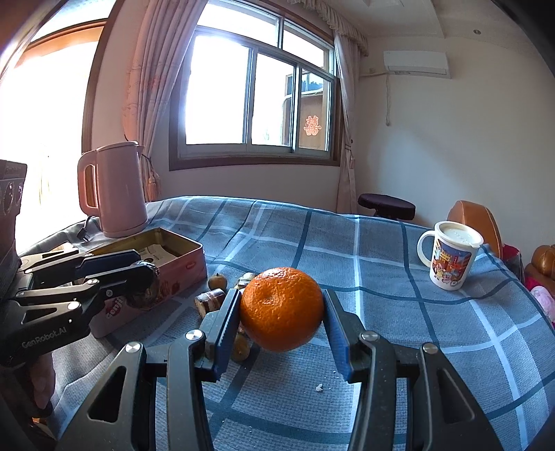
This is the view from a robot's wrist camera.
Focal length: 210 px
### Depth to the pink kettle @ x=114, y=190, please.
about 0.38 m

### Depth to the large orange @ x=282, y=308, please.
about 0.10 m

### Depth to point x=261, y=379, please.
about 0.16 m

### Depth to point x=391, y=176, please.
about 2.11 m

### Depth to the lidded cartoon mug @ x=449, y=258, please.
about 0.26 m

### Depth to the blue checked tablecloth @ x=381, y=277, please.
about 0.31 m

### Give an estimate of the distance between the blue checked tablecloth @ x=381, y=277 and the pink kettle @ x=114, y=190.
about 0.59 m

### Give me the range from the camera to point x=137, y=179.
about 0.43 m

